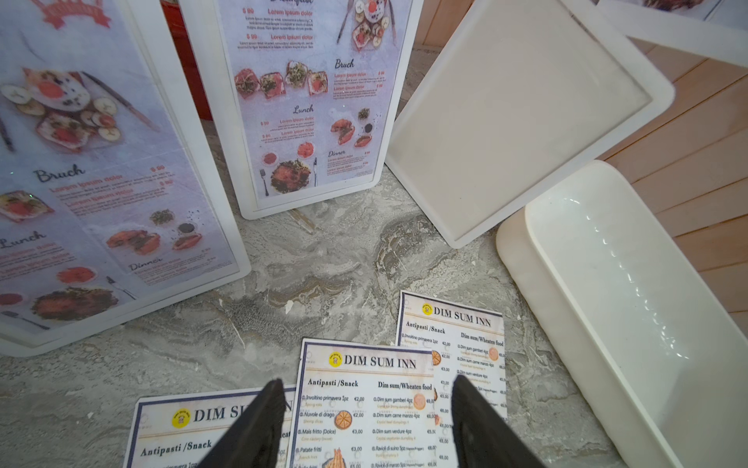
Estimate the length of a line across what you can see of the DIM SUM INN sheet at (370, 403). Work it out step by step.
Physical span ~ 13.8 cm
Edges: (294, 403), (433, 403)
Span in pixels = 433 - 294 = 139 px
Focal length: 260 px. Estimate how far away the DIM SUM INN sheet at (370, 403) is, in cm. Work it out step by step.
Distance from the camera = focal length * physical span / span in pixels = 260 * 13.8 / 139 = 25.8 cm
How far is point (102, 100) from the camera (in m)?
0.114
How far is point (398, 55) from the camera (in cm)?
22.3
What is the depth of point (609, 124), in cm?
20.8
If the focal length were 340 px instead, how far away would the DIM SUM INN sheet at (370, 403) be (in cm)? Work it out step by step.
Distance from the camera = focal length * physical span / span in pixels = 340 * 13.8 / 139 = 33.8 cm
